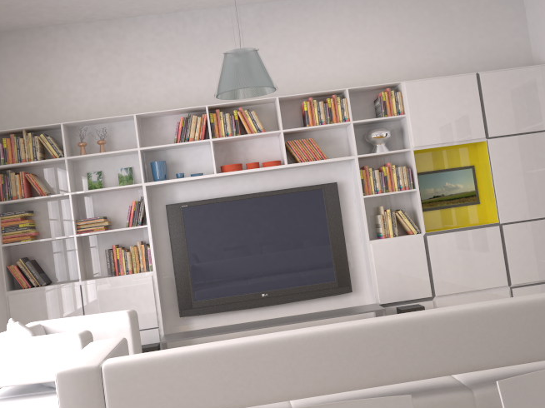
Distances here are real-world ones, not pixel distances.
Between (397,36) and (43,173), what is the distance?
373 cm

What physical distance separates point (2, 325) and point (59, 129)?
6.18 ft

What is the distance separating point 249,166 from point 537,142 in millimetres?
2779

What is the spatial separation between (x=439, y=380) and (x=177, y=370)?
117 cm

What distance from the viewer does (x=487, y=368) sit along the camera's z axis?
3096 millimetres

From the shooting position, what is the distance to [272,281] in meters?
7.08

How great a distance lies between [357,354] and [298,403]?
404 millimetres

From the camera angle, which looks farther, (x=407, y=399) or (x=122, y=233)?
(x=122, y=233)

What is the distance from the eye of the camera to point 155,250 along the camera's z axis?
6.98m

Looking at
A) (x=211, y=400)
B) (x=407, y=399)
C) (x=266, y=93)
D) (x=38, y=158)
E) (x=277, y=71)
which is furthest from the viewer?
(x=277, y=71)

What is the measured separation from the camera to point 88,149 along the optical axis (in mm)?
7090

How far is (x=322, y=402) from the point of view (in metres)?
3.21

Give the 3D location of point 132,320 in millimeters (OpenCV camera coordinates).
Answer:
(-977, 812, 5227)

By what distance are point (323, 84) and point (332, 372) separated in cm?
469

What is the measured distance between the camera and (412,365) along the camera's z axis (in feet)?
10.1

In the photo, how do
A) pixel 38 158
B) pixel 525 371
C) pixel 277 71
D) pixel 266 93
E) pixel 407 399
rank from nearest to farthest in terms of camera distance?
pixel 407 399
pixel 525 371
pixel 266 93
pixel 38 158
pixel 277 71

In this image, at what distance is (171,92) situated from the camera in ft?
23.8

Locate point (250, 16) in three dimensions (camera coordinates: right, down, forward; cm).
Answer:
(-22, -188, 731)

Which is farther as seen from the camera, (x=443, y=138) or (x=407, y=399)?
(x=443, y=138)

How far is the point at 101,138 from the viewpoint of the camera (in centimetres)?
700

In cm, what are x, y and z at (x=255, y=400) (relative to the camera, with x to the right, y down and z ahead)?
(-7, 80, 303)

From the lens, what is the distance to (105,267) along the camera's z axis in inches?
278

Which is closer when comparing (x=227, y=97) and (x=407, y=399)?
(x=407, y=399)
